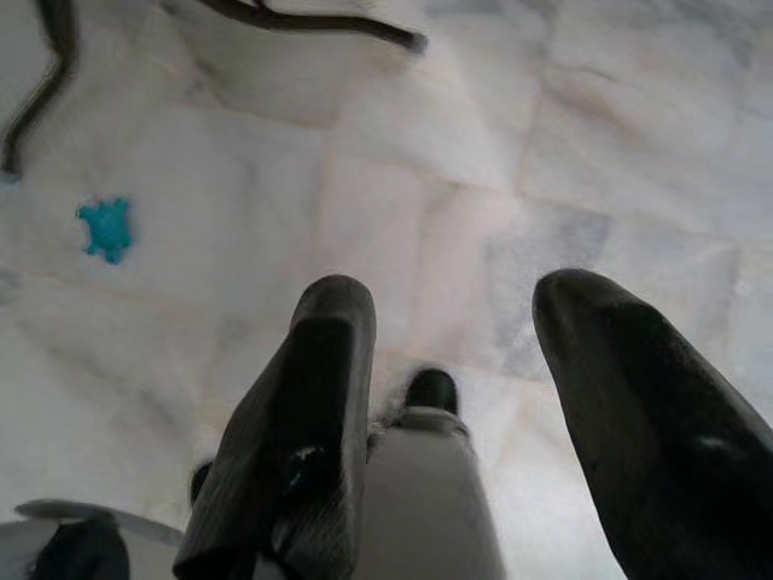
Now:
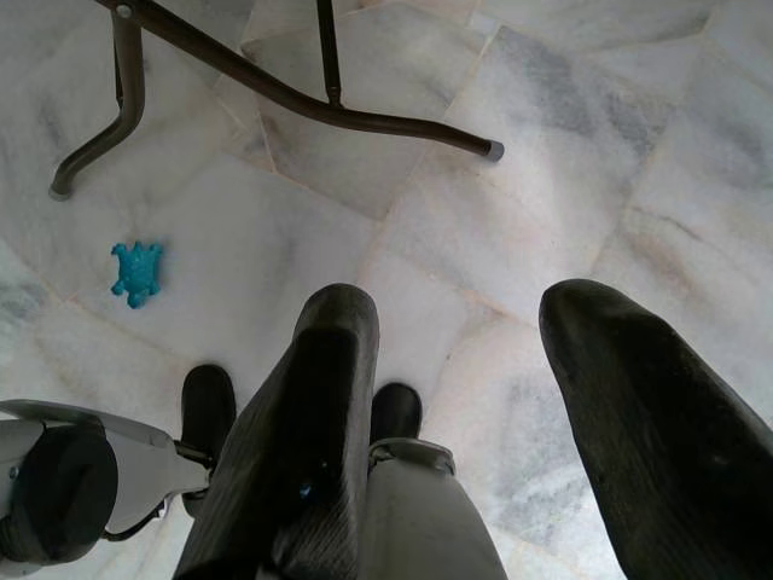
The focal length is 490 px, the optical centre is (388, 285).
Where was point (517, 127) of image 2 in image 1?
[433, 18]
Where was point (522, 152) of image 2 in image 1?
[443, 40]
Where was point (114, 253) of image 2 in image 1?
[80, 216]
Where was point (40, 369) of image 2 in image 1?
[30, 347]
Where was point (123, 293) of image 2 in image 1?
[99, 251]
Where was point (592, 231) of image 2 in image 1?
[522, 94]
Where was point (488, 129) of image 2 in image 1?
[408, 22]
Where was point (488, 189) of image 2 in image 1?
[421, 79]
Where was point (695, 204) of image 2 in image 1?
[605, 51]
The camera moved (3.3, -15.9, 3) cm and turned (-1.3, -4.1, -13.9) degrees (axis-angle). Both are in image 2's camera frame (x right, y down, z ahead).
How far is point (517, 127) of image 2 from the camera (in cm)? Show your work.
Match in image 1: (433, 18)
Lens distortion: small
Corrected for the turn = (433, 18) rotated by (1.3, 4.1, 13.9) degrees = (535, 23)
Shift in y = 23 - 127 = -104 px
Pixels from centre = 23 - 285 = -262 px
Depth = (focal length × move down - pixels from centre × move ahead) / shift = (490 × (-15.9) - (-262) × 3) / (-104) = (-7791 - (-786)) / (-104) = -7005 / (-104) = 67.4 cm
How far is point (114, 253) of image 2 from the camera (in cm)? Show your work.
Match in image 1: (80, 216)
Lens distortion: small
Corrected for the turn = (80, 216) rotated by (1.3, 4.1, 13.9) degrees = (151, 142)
Shift in y = 142 - 253 = -111 px
Pixels from centre = 142 - 285 = -143 px
Depth = (focal length × move down - pixels from centre × move ahead) / shift = (490 × (-15.9) - (-143) × 3) / (-111) = (-7791 - (-429)) / (-111) = -7362 / (-111) = 66.3 cm
